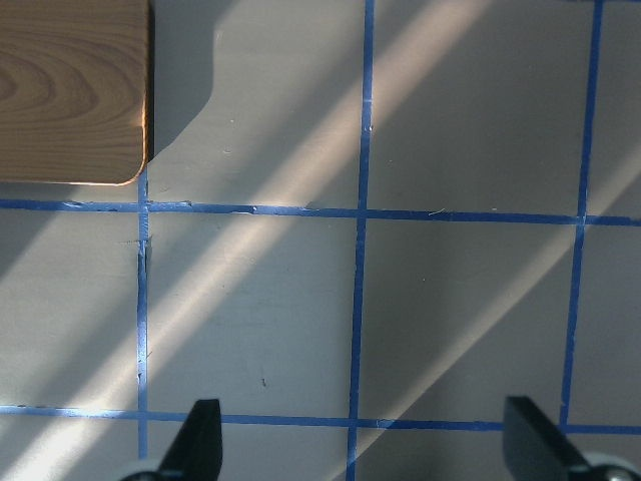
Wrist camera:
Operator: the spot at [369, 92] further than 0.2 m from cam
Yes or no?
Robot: yes
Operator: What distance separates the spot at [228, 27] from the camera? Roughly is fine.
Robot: 0.49 m
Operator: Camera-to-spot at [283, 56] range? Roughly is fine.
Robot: 0.49 m
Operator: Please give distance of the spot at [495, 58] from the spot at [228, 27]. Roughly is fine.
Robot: 0.29 m
